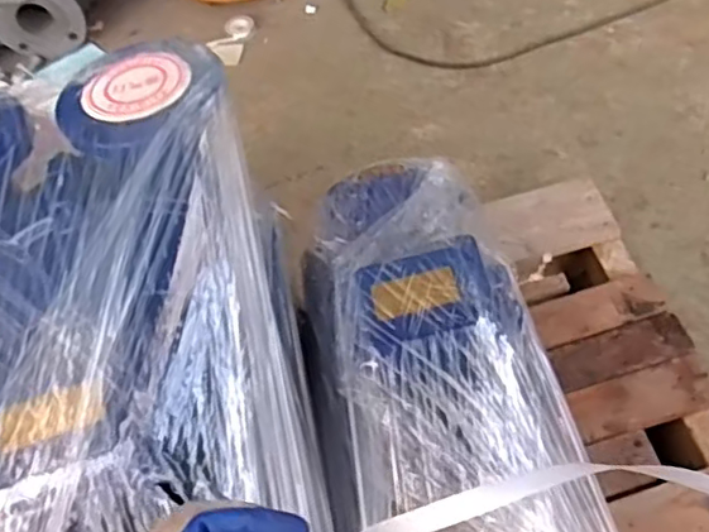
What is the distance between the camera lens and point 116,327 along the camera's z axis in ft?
1.813

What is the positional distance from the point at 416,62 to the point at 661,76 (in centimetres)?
47.2

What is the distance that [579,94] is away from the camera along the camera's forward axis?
1.294 meters

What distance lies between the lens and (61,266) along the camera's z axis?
600 millimetres

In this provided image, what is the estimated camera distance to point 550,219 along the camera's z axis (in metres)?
1.006

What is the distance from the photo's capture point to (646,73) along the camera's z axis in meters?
1.303

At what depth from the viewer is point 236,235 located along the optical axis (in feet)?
2.073

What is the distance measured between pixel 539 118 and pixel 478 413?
846 millimetres

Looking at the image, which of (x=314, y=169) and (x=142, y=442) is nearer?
(x=142, y=442)

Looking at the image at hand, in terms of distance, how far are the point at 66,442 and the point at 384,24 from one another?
1.229m

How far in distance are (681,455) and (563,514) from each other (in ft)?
1.099

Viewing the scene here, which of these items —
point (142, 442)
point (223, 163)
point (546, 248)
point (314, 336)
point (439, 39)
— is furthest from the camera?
point (439, 39)

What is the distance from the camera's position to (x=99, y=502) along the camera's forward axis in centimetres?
49.0

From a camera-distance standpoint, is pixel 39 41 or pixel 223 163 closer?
pixel 223 163

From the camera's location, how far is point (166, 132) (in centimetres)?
66.6

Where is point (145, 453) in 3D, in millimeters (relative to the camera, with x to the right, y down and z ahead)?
(-135, 123, 504)

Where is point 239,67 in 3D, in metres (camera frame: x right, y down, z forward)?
(-0.229, -0.404, 1.524)

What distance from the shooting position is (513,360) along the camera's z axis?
56.8 cm

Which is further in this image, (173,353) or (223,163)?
(223,163)

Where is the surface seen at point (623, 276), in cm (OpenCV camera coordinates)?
(35.9, 1.4, 93.4)

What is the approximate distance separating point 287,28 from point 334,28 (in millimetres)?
107

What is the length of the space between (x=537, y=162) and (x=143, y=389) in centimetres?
86.3

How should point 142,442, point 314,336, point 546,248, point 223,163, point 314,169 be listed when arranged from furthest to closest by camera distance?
point 314,169, point 546,248, point 314,336, point 223,163, point 142,442
